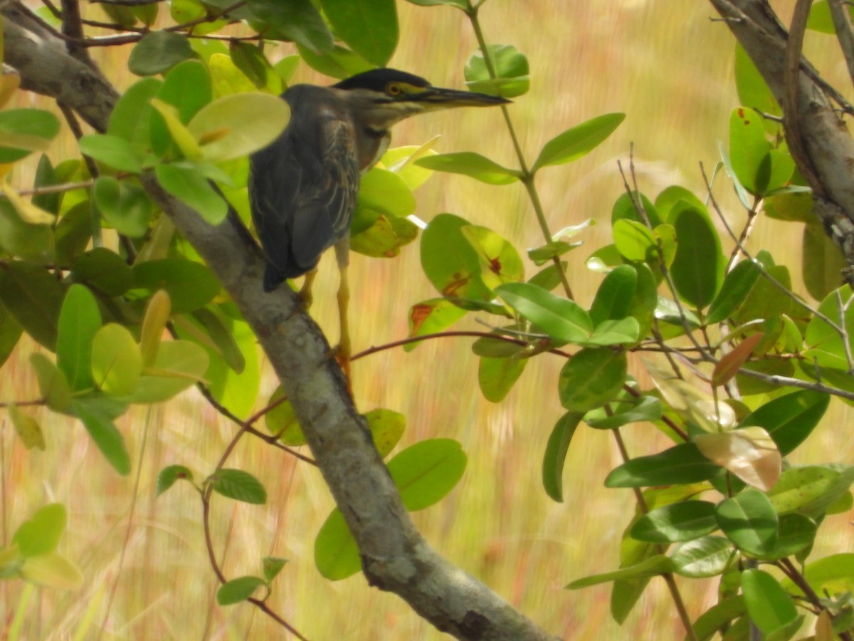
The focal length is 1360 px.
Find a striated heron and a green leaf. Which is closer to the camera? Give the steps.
Striated heron: at (331, 169), depth ≈ 87.9 cm
Green leaf: at (665, 468), depth ≈ 70.0 cm
Depths: 70.0 < 87.9
Closer to the camera: green leaf
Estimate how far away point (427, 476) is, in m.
0.783
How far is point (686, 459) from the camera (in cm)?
70.3
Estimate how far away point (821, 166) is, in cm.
72.4
